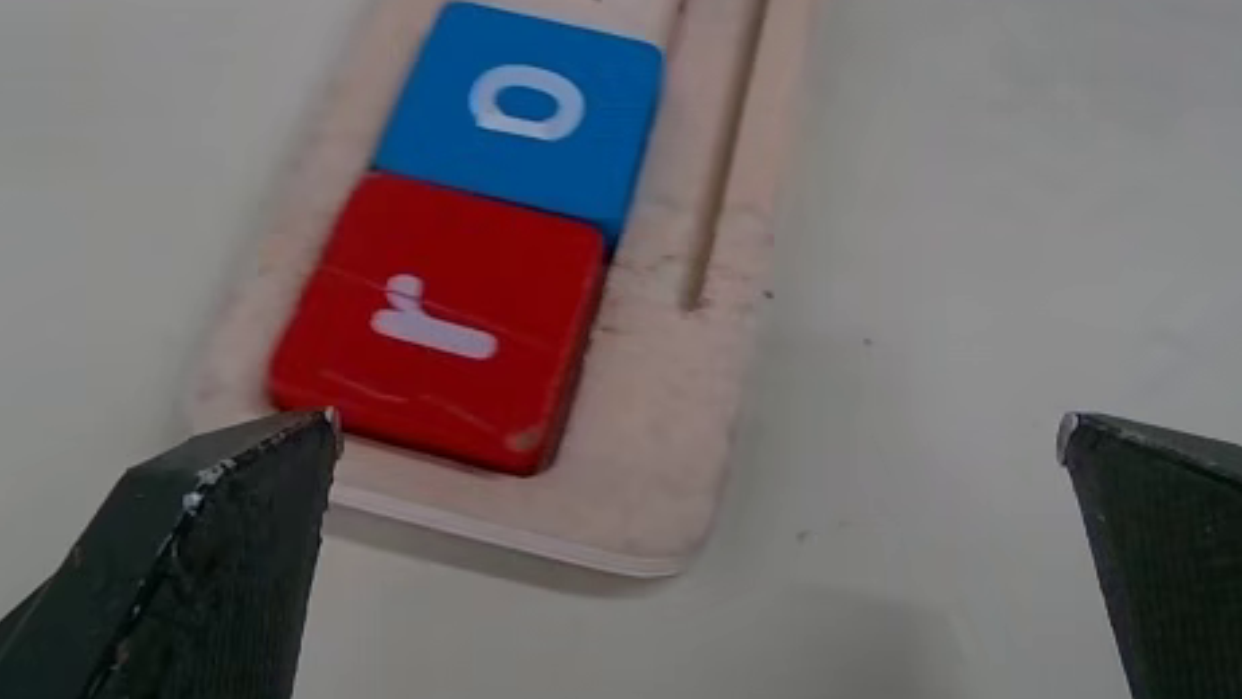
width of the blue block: 34 millimeters
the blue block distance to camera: 143 millimeters
